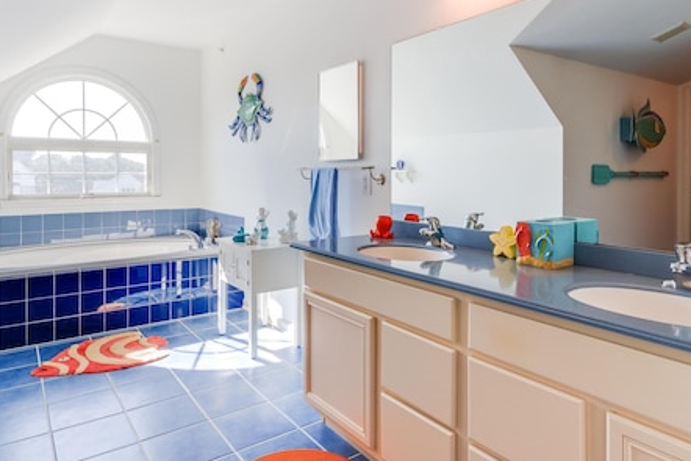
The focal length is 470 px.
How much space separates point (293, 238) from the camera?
3223 mm

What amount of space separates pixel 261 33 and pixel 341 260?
7.76ft

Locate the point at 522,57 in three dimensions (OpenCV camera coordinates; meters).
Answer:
(0.71, -0.70, 1.81)

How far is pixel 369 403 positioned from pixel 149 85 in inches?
152

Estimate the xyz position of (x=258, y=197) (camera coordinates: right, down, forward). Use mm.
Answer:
(-692, -271, 3730)

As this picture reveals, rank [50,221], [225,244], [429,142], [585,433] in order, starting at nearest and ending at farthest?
[585,433] < [429,142] < [225,244] < [50,221]

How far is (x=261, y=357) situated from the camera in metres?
3.01

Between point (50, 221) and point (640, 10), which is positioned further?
point (50, 221)

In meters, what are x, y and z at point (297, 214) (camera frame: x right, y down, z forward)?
(-0.33, -0.12, 3.25)

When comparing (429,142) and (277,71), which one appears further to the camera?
(277,71)

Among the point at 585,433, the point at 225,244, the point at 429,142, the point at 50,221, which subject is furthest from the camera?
the point at 50,221

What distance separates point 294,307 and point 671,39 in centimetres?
258

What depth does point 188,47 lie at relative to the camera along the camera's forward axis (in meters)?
4.54

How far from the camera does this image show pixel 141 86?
173 inches

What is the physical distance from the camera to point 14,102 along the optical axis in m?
3.85

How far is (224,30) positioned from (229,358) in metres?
2.74

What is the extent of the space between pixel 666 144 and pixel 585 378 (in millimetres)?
885

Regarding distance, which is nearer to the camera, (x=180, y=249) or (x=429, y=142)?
(x=429, y=142)

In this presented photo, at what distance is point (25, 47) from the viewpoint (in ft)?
9.34

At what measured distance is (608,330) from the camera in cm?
103

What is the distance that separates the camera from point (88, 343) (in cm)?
319

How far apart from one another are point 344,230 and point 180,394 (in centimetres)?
124

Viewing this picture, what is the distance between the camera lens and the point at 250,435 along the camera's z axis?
7.03ft
